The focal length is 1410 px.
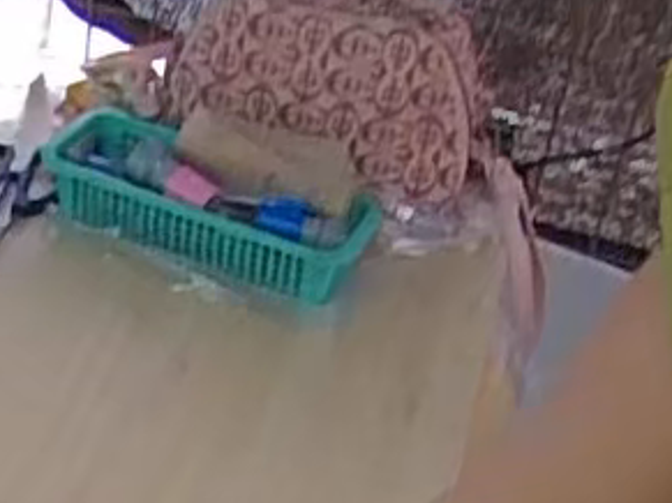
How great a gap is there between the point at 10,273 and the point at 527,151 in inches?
18.46

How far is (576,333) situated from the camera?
4.087ft

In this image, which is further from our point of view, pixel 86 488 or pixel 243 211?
pixel 243 211

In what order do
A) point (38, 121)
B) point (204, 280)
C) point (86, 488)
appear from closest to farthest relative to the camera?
1. point (86, 488)
2. point (204, 280)
3. point (38, 121)

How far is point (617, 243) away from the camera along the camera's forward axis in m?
1.250

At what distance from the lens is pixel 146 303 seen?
0.942 m

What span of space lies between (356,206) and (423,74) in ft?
0.372

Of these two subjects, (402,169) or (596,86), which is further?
(596,86)

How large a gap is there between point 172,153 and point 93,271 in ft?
0.341

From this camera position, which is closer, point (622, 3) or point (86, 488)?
point (86, 488)

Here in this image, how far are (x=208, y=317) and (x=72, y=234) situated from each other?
0.118m

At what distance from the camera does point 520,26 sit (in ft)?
3.906

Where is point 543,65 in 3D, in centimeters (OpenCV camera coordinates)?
(17.5, -15.7, 120.6)

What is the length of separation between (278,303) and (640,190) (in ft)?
1.395

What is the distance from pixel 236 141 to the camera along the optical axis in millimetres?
997

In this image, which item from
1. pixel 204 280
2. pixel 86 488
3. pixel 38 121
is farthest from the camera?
pixel 38 121

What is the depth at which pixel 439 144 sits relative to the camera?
1.051 m

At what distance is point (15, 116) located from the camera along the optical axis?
3.795 ft

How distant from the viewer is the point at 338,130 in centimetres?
102.8

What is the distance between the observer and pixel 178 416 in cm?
84.4

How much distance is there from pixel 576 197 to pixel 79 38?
1.491 feet

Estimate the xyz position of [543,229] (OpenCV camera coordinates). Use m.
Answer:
(0.177, -0.019, 1.228)

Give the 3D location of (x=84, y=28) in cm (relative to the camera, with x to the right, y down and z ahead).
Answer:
(-22.4, -19.8, 123.6)
